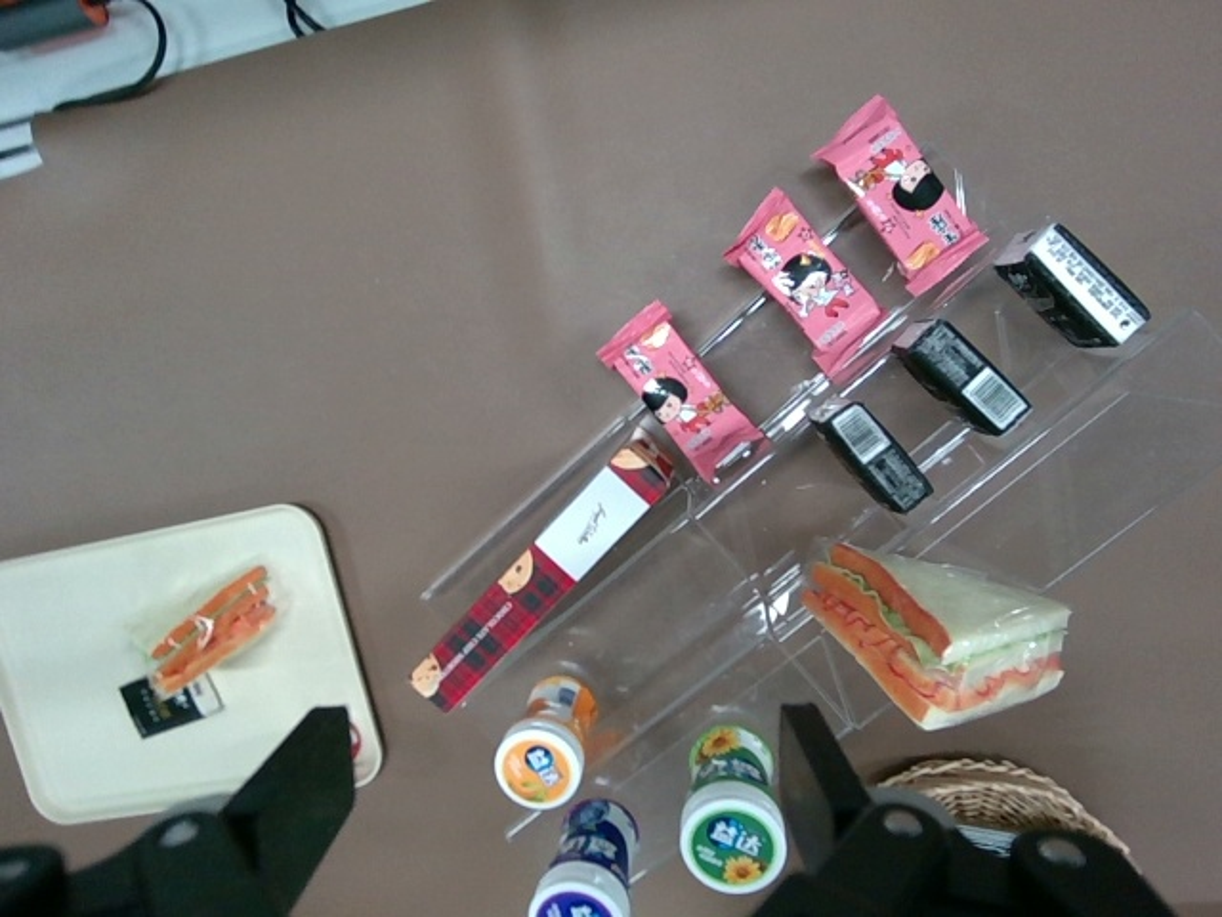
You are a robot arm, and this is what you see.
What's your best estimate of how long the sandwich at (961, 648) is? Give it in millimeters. About 142 millimetres
